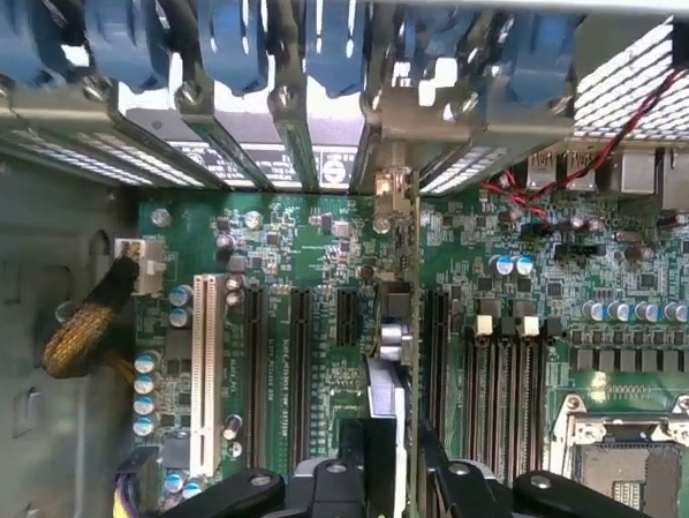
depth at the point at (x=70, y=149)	0.125 m.
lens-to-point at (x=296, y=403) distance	0.207 m.
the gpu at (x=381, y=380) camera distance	0.137 m.
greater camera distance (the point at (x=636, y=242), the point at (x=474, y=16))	The point at (x=636, y=242).
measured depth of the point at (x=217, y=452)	0.200 m.
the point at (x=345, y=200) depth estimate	0.209 m.
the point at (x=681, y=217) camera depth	0.203 m.
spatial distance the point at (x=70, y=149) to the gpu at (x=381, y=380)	0.110 m.
